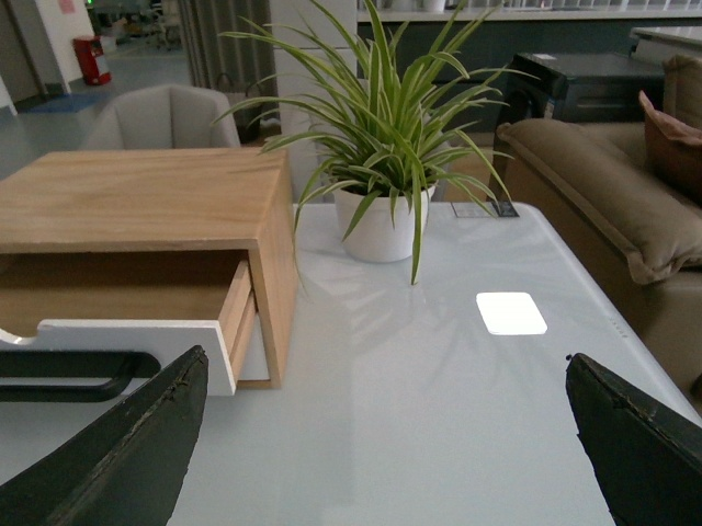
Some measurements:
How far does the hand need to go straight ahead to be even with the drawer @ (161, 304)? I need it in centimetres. 30 centimetres
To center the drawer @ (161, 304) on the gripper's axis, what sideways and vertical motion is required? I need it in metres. Left 0.21 metres; down 0.19 metres
